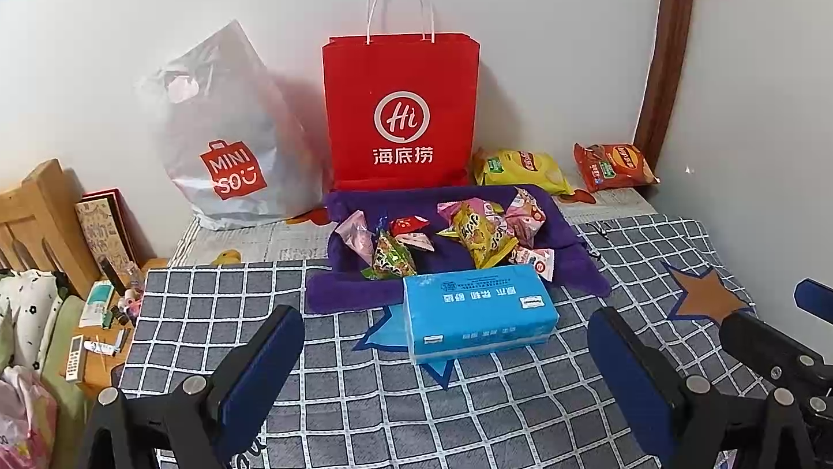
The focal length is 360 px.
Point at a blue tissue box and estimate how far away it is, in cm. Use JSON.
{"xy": [469, 312], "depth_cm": 35.2}
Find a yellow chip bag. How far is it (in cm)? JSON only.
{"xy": [504, 166], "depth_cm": 64.8}
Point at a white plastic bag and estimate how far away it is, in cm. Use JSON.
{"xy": [232, 145], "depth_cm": 44.3}
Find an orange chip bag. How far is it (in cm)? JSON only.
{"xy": [607, 166], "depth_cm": 69.9}
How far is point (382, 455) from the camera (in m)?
0.265
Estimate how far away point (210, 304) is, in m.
0.385
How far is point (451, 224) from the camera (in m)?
0.515
